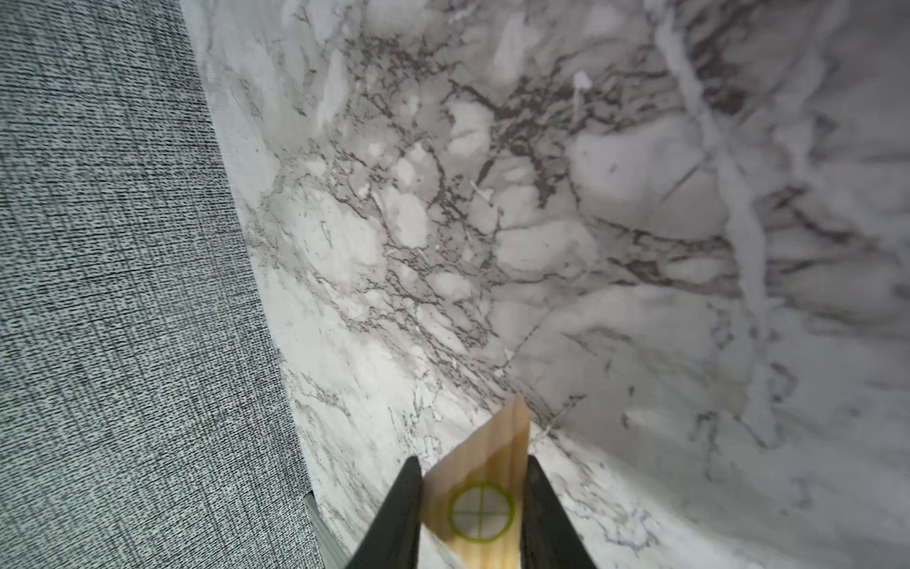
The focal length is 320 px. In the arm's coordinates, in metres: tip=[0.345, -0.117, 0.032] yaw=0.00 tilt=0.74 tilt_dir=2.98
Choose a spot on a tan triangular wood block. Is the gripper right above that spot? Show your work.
Tan triangular wood block: pixel (472, 508)
Going straight down, the gripper lands at: (465, 476)
Gap right in the image ≈ 0.009 m
Gap up in the image ≈ 0.002 m
Image right, in the arm's axes = (cos(yaw), sin(yaw)) = (cos(0.00), sin(0.00)) = (1.000, 0.000)
Image up, in the arm's axes = (-sin(yaw), cos(yaw)) = (0.000, 1.000)
Move = gap right × image right + gap up × image up = 0.009 × (1.000, 0.000) + 0.002 × (0.000, 1.000) = (0.009, 0.002) m
Goal = tip + move = (0.345, -0.117) + (0.009, 0.002) = (0.354, -0.115) m
Length of the move = √(0.009² + 0.002²) = 0.009 m
Lined up (within 0.02 m)? 0.009 < 0.02, so yes
